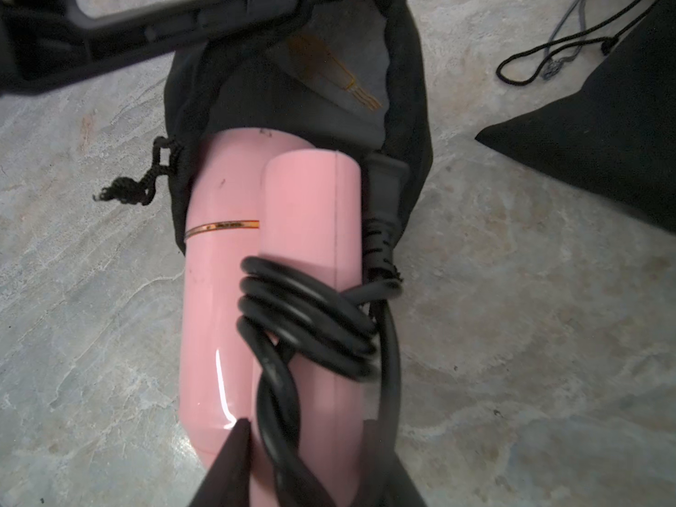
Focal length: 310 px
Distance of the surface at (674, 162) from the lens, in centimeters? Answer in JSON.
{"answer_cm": 19.2}
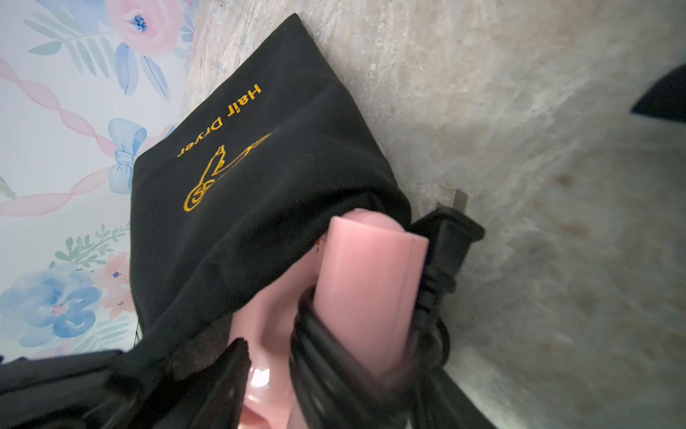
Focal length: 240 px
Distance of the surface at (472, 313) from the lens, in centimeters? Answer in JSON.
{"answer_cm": 9.9}
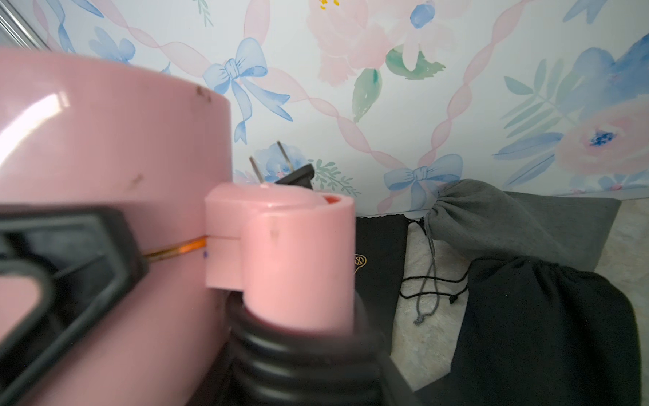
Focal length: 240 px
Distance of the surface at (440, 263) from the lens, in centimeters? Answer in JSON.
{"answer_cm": 46.2}
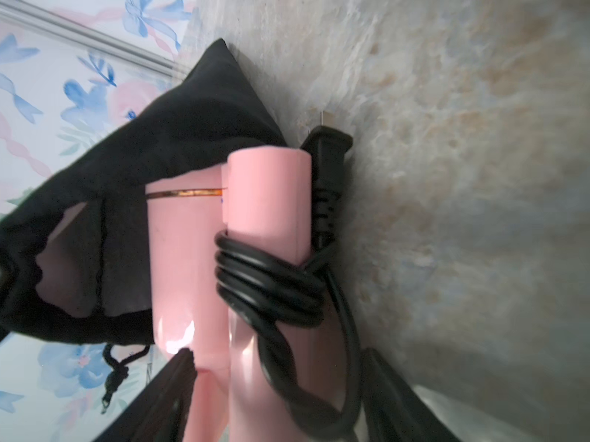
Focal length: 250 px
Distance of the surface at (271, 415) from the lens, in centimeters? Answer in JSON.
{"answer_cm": 8.9}
